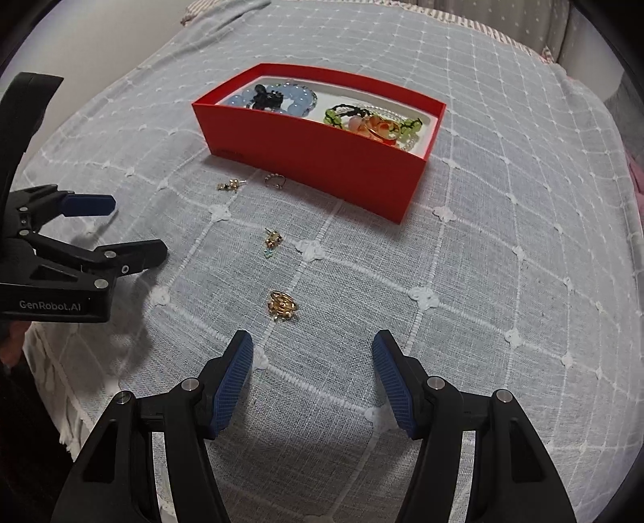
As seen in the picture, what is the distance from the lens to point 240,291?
0.136 m

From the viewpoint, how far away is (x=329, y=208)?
163mm

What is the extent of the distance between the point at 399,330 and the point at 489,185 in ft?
0.559

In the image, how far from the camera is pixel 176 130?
0.215 m

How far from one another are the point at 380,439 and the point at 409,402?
0.160 ft

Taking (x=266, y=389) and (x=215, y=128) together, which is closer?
(x=266, y=389)

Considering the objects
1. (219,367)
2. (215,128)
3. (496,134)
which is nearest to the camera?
(219,367)

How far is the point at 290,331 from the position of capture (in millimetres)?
125

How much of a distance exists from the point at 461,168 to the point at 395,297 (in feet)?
0.497

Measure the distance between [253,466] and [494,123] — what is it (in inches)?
18.17

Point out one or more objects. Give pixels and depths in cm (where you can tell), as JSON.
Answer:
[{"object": "gold earring", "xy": [282, 306], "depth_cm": 13.1}, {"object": "red box", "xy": [322, 160], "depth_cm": 14.5}, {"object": "green bead string", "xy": [335, 118]}, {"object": "blue bead bracelet", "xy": [296, 102]}]

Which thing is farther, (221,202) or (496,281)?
(221,202)

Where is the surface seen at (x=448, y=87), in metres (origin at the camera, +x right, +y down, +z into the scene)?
(0.234, -0.322, 0.293)

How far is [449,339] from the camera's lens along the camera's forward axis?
11.9cm

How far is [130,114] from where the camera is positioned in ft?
0.865

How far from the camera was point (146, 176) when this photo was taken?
0.600ft

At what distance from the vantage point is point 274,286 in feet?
0.451

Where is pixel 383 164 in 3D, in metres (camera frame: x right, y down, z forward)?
(0.038, -0.059, 0.123)
